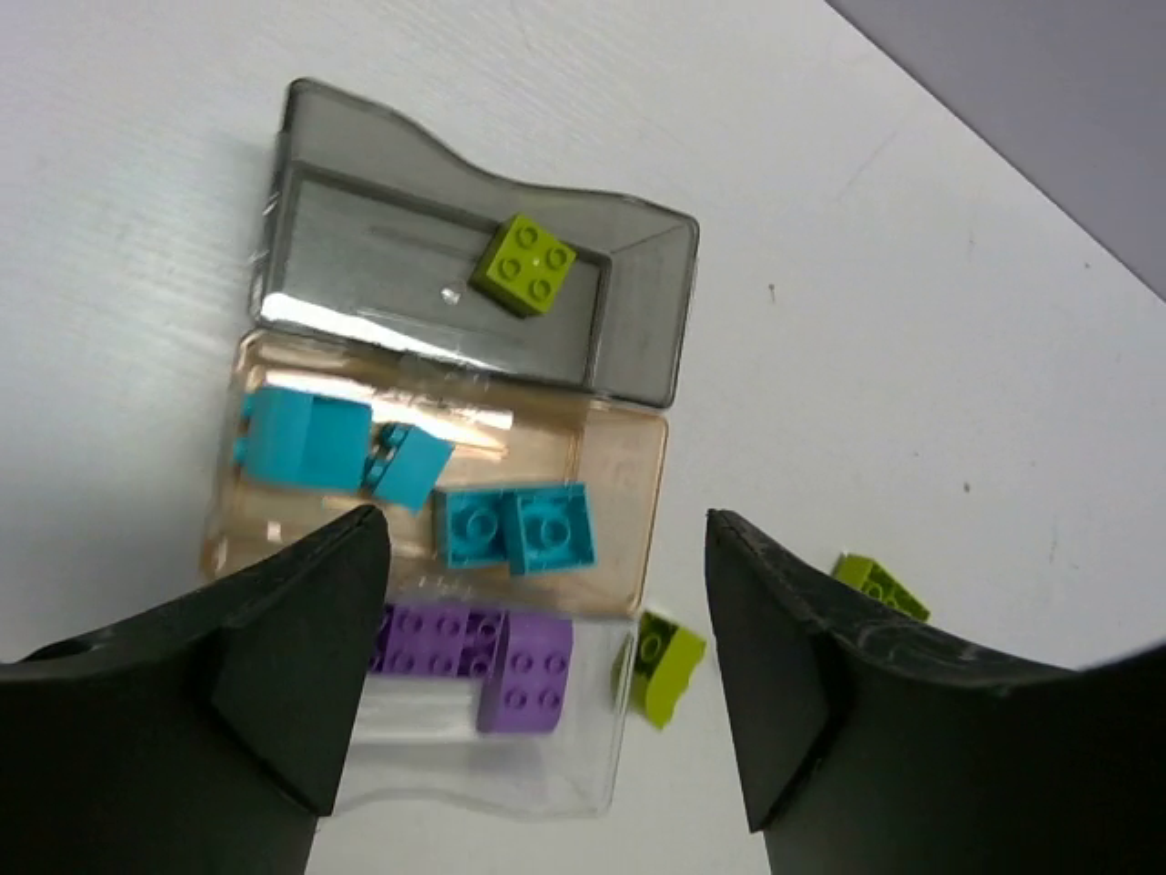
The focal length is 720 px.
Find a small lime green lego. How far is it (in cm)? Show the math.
Location: (523, 265)
Opposite edges: (503, 303), (547, 231)
Apparent size = sqrt((547 - 503)**2 + (303 - 231)**2) = 84 px
True size ~ 3.6 cm
Distance = focal length * true size / apparent size = 720 * 3.6 / 84 = 30.9 cm
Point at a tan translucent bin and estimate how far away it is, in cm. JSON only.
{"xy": [516, 432], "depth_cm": 33.0}
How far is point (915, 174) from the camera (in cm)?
43.8
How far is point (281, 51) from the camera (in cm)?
28.0
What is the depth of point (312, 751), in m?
0.107
